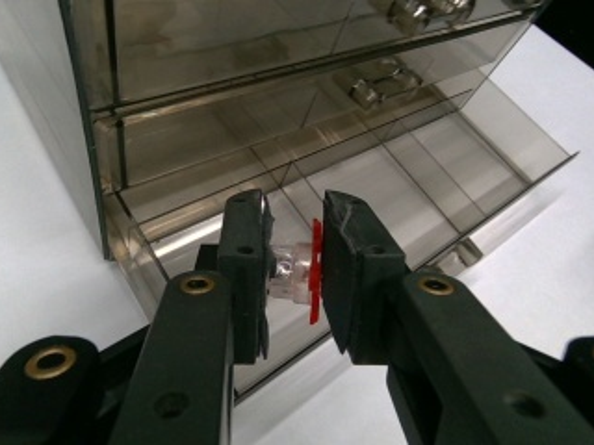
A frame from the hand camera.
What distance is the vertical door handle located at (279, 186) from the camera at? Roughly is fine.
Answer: I don't see any vertical door handle in this image.
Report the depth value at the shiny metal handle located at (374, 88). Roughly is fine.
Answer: 15 cm
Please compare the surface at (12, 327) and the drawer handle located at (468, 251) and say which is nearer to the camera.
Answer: the surface at (12, 327)
